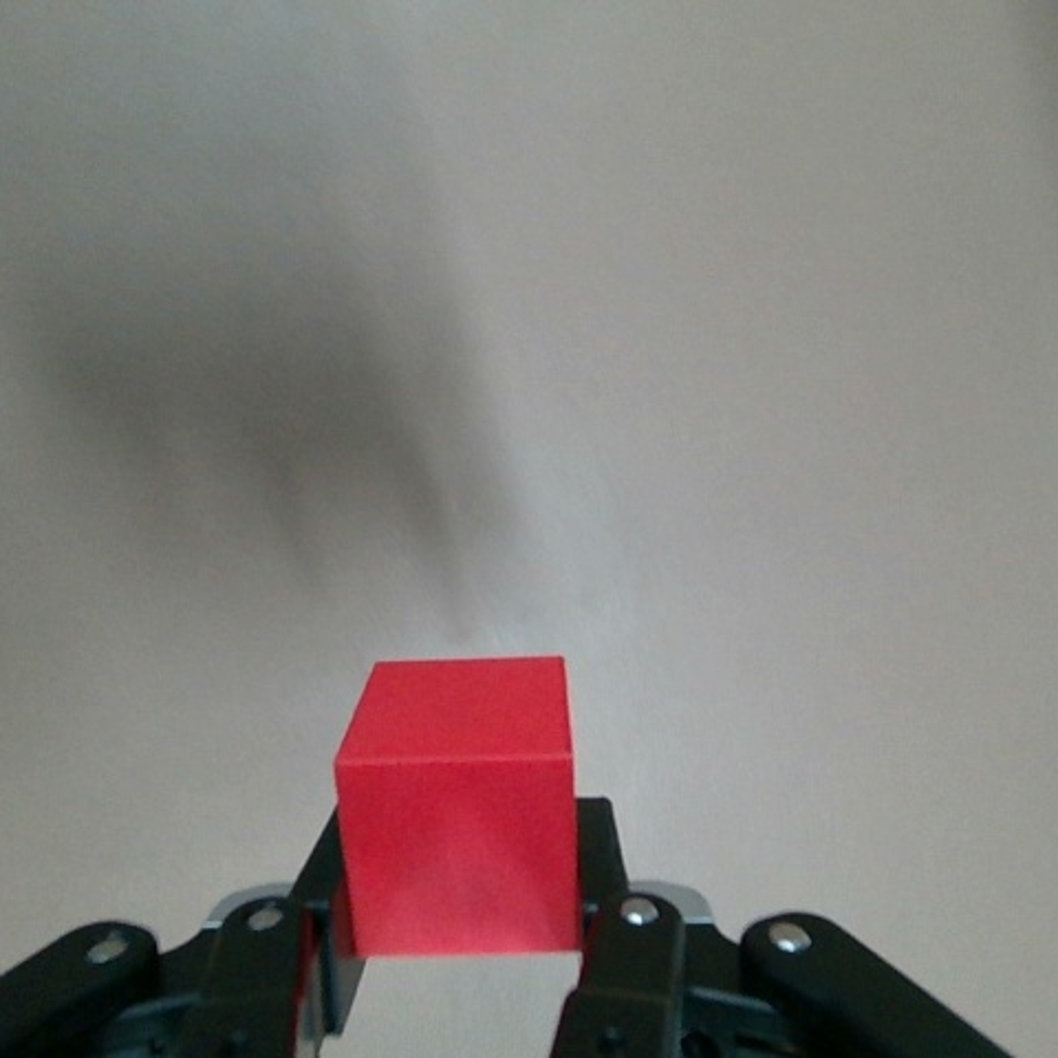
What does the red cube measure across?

1.4 inches

